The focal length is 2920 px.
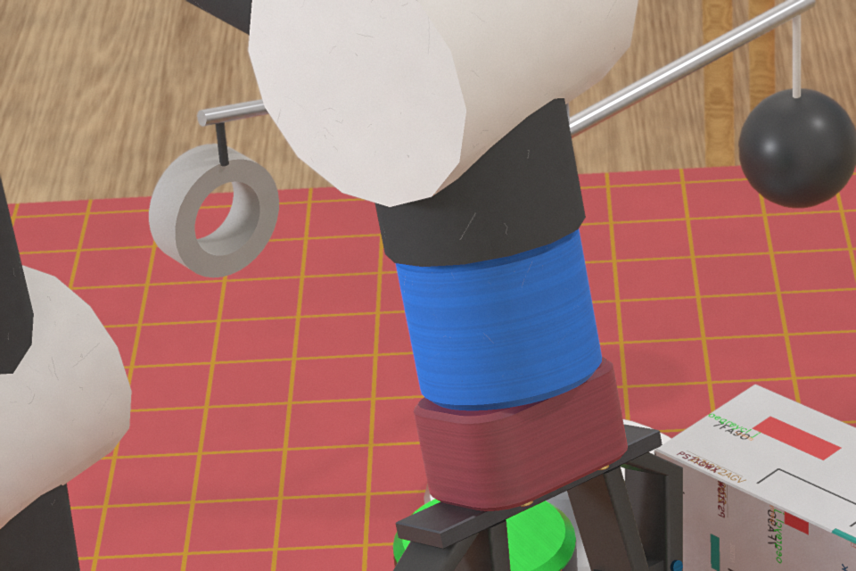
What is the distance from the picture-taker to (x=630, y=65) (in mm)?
3419

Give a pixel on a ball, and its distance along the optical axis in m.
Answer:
(798,148), 1.357 m

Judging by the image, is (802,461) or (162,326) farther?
(162,326)

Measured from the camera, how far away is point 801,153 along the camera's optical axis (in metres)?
1.357

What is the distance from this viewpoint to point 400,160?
2.925 feet

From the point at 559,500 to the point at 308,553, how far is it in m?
0.119

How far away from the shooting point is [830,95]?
3.320m

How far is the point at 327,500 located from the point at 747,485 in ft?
0.786

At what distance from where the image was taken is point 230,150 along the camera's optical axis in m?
1.188

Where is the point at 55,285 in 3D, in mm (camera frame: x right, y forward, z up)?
(-143, 1126, 0)

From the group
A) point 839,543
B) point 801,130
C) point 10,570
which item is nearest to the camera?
point 10,570

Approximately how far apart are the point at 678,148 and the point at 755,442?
6.466 feet

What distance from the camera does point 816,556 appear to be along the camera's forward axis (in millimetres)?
1230

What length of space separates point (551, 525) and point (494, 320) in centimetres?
28.2

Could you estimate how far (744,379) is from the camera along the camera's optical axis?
4.822 feet

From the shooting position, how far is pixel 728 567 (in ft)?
4.183

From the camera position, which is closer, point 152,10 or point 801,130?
point 801,130

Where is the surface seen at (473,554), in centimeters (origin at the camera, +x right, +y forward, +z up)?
(1.5, 94.2, -8.7)
